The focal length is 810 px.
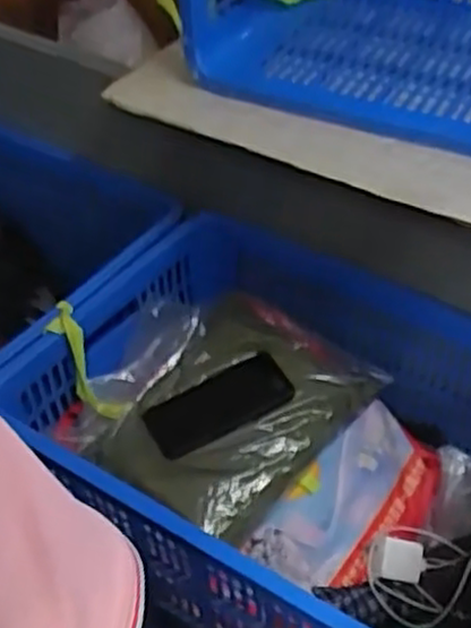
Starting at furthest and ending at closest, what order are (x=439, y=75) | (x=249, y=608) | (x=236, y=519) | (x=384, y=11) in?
1. (x=384, y=11)
2. (x=439, y=75)
3. (x=236, y=519)
4. (x=249, y=608)

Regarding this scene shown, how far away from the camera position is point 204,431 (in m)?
0.933

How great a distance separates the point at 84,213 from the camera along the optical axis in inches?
47.90

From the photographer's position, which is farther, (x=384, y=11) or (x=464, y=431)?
(x=384, y=11)

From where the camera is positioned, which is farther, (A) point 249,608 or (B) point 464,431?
(B) point 464,431

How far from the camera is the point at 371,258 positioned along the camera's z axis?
99.0cm

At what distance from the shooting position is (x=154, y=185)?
1123mm

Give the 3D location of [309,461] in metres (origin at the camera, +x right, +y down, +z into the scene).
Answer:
(0.086, 0.171, 0.922)

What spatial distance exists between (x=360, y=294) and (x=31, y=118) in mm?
533

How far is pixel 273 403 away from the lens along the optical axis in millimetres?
937

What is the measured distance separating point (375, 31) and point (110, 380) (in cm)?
54.7

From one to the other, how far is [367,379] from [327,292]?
0.374ft

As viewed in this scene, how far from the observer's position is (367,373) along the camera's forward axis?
93.8 centimetres

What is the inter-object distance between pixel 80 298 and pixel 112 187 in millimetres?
243

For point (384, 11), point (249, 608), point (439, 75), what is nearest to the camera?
point (249, 608)

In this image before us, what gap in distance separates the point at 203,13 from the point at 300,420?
450 mm

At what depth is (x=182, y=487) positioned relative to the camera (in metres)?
0.874

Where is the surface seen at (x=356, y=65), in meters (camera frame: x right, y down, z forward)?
(0.142, -0.283, 1.018)

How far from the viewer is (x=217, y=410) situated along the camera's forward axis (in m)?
0.946

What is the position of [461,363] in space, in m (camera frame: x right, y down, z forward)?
(0.258, 0.059, 0.925)

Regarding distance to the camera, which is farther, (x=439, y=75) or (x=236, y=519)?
(x=439, y=75)

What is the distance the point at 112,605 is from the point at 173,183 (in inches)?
32.22

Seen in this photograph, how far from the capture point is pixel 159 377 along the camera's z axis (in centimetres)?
98.7
